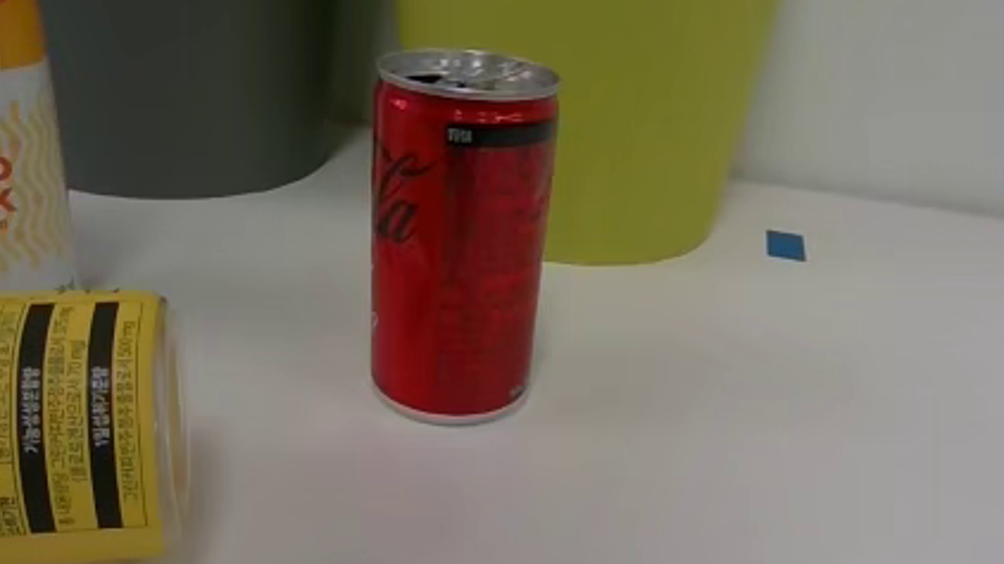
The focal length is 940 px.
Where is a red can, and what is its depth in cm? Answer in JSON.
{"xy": [465, 236], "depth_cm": 26.2}
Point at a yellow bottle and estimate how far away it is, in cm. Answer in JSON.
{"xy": [79, 427], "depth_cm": 19.1}
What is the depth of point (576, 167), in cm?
39.4
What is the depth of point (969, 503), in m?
0.289
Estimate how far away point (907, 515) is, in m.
0.280
